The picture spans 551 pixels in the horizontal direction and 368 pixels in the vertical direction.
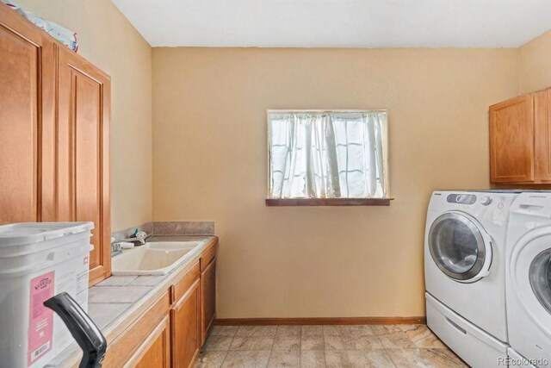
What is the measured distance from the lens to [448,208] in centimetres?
252

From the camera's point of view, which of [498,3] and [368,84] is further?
[368,84]

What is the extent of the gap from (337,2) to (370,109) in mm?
1036

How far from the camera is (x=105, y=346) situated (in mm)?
662

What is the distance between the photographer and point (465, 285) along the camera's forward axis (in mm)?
2244

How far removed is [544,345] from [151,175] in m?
3.12

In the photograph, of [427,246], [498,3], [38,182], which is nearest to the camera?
[38,182]

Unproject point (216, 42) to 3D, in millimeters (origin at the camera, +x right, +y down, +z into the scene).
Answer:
(-560, -1340, 2842)

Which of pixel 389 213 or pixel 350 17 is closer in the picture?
pixel 350 17

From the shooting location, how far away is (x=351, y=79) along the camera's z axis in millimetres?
2932

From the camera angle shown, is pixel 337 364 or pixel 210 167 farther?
pixel 210 167

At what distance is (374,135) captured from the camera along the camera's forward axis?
293cm

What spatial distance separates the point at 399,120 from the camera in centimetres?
293

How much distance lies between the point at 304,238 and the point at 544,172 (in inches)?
80.4

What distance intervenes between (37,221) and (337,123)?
2.46 meters

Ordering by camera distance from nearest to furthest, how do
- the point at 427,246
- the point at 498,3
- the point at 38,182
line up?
the point at 38,182, the point at 498,3, the point at 427,246

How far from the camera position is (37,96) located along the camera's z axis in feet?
3.64

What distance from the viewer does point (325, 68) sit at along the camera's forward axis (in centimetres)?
293

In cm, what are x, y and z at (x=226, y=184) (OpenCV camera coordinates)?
(-48, 1, 293)

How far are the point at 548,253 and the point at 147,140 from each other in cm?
309

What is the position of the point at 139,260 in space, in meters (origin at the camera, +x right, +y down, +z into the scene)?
(-1.05, 0.59, 2.31)

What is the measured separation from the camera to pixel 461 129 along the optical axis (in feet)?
9.63

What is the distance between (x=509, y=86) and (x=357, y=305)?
8.57 ft
